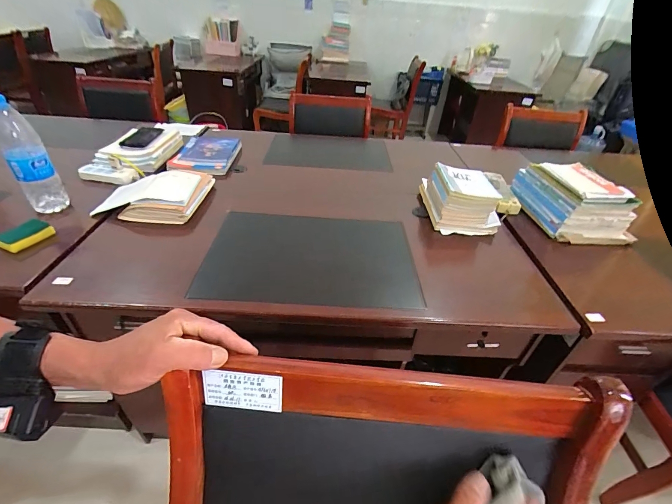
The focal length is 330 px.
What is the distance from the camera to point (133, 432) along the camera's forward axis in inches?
48.19

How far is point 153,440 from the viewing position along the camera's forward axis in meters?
1.203

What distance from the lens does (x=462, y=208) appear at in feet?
3.113

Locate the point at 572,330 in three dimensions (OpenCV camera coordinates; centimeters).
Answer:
(52.5, 17.4, 72.9)

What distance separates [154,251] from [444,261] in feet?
2.808

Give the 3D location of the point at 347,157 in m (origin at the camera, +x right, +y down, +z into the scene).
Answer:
(0.052, -0.417, 1.444)

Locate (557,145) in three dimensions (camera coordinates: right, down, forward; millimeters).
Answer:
(1324, -637, 1967)

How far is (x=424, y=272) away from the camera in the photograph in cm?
97.9

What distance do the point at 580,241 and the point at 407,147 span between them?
0.850 meters

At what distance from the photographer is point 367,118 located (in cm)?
185.3

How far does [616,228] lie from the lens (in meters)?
0.991

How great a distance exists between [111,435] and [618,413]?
1519 mm

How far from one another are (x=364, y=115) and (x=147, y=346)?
1.843 meters

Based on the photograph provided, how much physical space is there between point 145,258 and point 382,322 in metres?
0.707

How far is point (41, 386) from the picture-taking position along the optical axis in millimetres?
304

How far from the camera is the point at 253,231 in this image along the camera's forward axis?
0.953 meters

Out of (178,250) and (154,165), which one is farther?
(154,165)

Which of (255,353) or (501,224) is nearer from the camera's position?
(255,353)

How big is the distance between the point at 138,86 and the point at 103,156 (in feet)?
3.021

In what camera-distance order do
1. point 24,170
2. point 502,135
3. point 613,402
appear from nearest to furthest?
point 613,402
point 24,170
point 502,135

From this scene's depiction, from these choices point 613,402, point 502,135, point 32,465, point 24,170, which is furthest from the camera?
point 502,135

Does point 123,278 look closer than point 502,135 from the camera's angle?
Yes

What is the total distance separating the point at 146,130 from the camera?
1.474 meters
